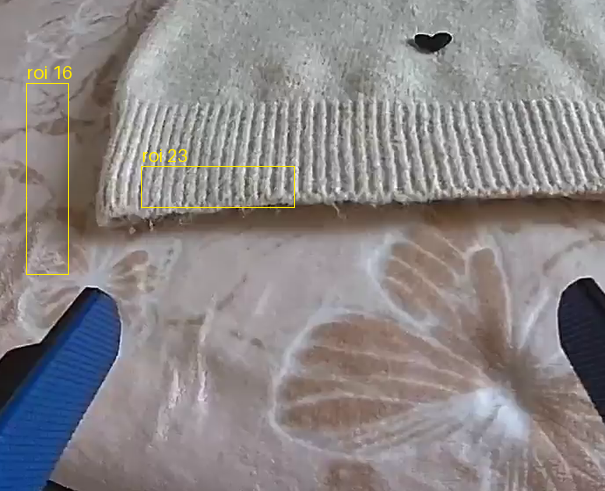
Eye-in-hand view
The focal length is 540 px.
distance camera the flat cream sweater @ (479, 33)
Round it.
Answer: 27 centimetres
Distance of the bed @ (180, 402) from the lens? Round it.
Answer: 18 centimetres
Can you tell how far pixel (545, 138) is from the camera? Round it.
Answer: 21 centimetres
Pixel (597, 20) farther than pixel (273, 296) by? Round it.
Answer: 7 centimetres
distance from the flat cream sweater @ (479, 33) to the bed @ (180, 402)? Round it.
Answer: 23 centimetres
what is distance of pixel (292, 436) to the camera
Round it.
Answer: 17 centimetres
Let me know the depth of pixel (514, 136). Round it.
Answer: 21 centimetres
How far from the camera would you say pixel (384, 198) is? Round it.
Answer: 20 centimetres
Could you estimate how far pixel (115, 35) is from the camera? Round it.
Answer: 33 centimetres
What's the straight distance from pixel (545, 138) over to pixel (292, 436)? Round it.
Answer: 15 centimetres
